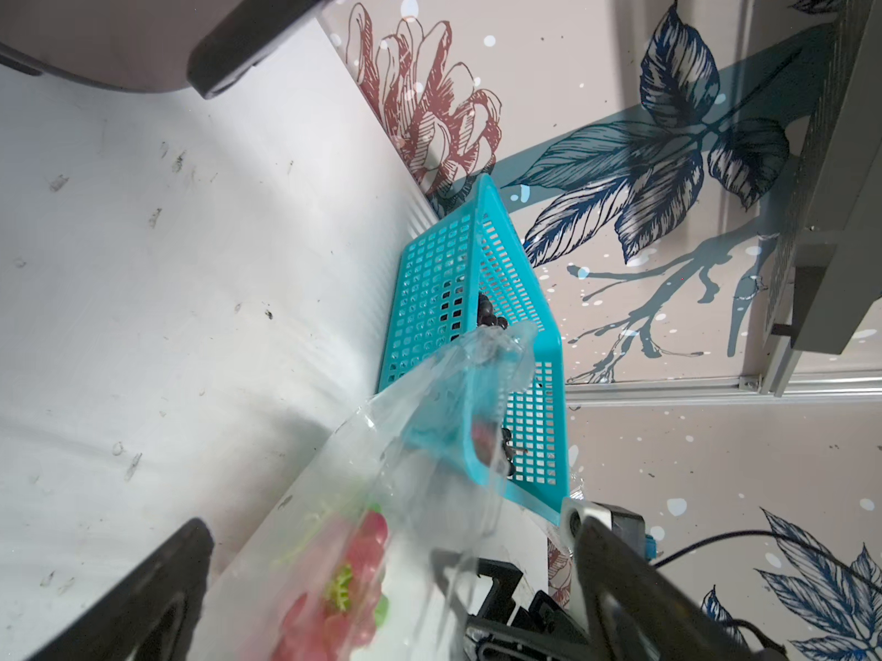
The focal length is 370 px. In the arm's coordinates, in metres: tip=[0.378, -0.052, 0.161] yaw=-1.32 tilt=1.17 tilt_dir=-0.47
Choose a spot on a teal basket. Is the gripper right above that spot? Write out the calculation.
Teal basket: pixel (464, 260)
Spot straight below the gripper: (123, 495)
Gap right in the picture ≈ 0.188 m
Gap up in the picture ≈ 0.162 m
Picture right, in the arm's axes = (cos(yaw), sin(yaw)) = (cos(-1.32), sin(-1.32)) = (0.248, -0.969)
Picture up, in the arm's axes = (-sin(yaw), cos(yaw)) = (0.969, 0.248)
Move = gap right * picture right + gap up * picture up = 0.188 * (0.248, -0.969) + 0.162 * (0.969, 0.248) = (0.204, -0.142) m
Target = tip + move = (0.378, -0.052) + (0.204, -0.142) = (0.582, -0.194) m
Distance to move = sqrt(0.204^2 + (-0.142)^2) = 0.249 m
Lined up (within 0.02 m)? 0.249 >= 0.02, so no
